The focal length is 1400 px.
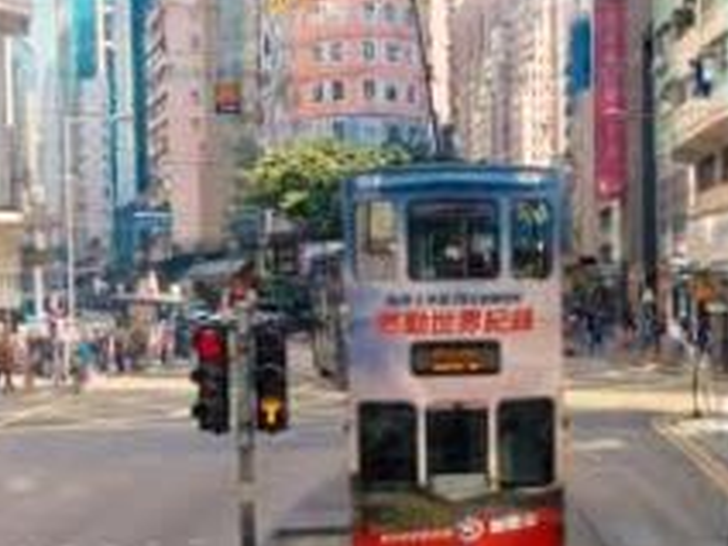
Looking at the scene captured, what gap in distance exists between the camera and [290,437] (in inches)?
1265

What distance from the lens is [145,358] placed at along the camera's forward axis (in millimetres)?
59779

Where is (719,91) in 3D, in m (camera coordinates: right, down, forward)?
(12.22, -6.23, 47.47)

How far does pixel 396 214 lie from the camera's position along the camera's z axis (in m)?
12.1

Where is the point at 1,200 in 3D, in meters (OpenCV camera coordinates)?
(-16.71, -3.27, 67.15)

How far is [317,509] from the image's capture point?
21730 millimetres

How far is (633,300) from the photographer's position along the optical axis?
7540 cm

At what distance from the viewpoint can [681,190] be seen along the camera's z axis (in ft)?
221

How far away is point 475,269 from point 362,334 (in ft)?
3.72

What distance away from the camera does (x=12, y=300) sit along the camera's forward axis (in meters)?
69.1

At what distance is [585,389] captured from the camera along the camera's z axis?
4148cm

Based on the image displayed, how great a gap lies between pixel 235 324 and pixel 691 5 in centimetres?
4647

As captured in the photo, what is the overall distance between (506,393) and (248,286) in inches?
95.3

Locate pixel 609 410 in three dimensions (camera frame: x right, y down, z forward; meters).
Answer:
(6.32, 3.53, 35.36)

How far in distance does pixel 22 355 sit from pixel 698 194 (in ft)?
93.2

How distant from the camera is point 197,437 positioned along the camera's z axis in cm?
3228
